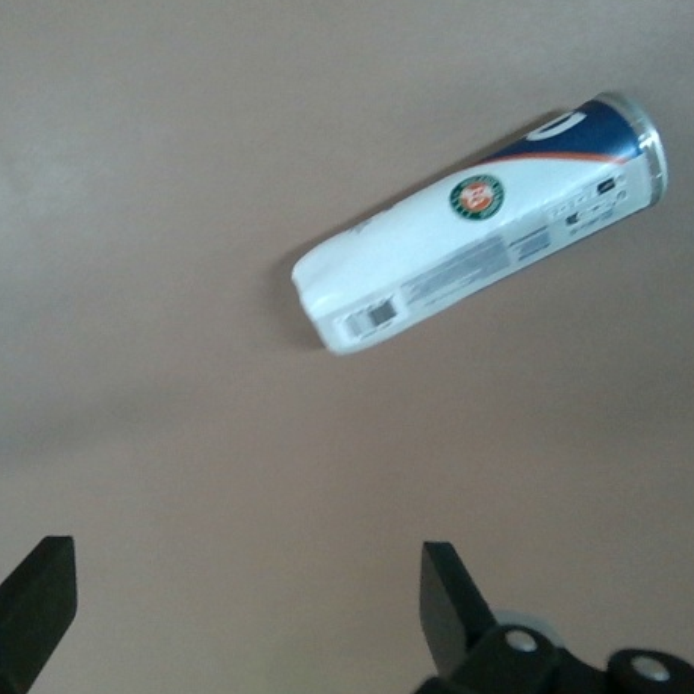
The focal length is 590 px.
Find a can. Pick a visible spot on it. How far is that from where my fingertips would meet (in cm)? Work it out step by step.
Where the fingertips would meet: at (249, 574), depth ≈ 16.4 cm
Can: at (591, 165), depth ≈ 32.4 cm
Forward = object depth - fingertip depth = 32.4 - 16.4 = 16.0 cm
Right of the fingertips ≈ 18.1 cm
Down from the fingertips ≈ -16.7 cm
Distance = √(forward² + right² + down²) = √(16.0² + 18.1² + (-16.7)²) = 29.4 cm
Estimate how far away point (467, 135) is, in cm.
38.6
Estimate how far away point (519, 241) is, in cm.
33.8
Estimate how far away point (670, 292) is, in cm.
41.9
